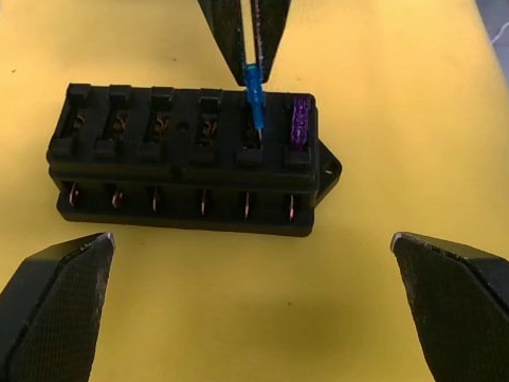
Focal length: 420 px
Operator: If you kept only the pixel columns with index below width / 2, would the black fuse box located at (159, 157) still be visible?
Robot: yes
Operator: Which way should a virtual pan shift the view, right or left, so that the black fuse box located at (159, 157) drifts toward the centre?
Robot: left
